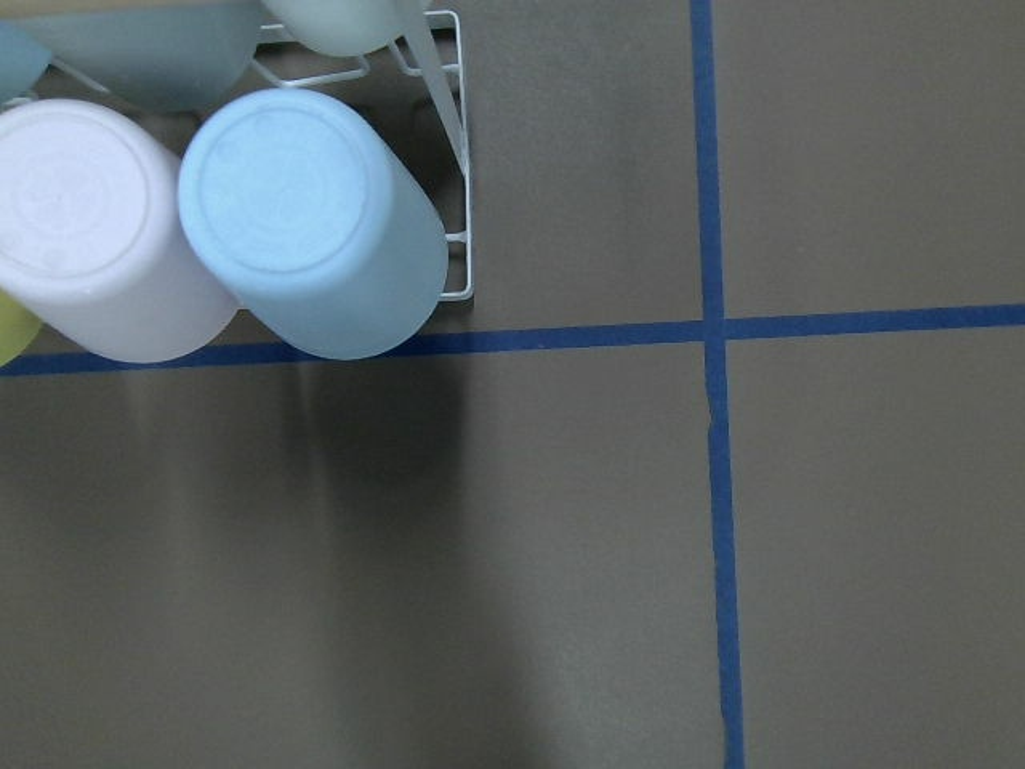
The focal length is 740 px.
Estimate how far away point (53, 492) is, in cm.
35.9
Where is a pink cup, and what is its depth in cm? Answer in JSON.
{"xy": [98, 223], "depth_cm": 19.8}
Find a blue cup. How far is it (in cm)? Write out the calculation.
Position in the image: (313, 223)
Opposite edges: (233, 294), (395, 155)
Apparent span = √((395 − 233)² + (294 − 155)²) = 213 px
True span ≈ 5.7 cm
Distance from the camera = focal length × true span / apparent span = 740 × 5.7 / 213 = 19.8 cm
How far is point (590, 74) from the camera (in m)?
0.35
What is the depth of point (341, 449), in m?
0.35
